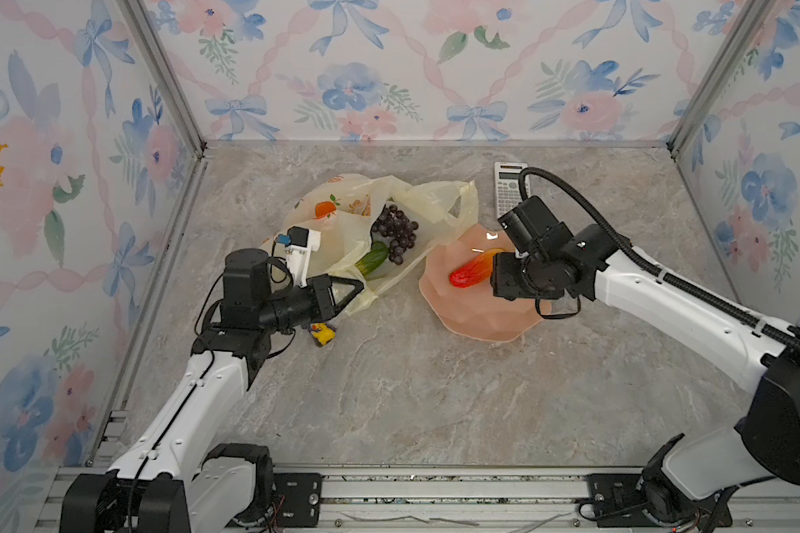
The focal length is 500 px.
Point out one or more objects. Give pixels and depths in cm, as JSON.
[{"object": "aluminium base rail", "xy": [378, 519], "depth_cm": 74.2}]
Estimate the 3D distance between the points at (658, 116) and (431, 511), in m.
1.008
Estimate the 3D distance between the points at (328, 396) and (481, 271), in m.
0.355
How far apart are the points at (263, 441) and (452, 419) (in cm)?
30.8
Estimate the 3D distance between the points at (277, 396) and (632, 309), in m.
0.599
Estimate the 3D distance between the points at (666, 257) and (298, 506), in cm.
83.3
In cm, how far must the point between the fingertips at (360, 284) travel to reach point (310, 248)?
10.8
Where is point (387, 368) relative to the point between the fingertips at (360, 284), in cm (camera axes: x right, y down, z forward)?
4.0, 16.2, 7.6
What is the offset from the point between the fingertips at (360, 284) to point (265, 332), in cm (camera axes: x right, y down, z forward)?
-10.9, 3.4, -15.9
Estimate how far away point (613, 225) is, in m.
1.099
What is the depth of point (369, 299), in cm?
79.3
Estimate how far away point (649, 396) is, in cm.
86.3
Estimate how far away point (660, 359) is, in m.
0.904
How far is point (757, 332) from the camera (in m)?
0.465
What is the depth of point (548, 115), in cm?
123.2
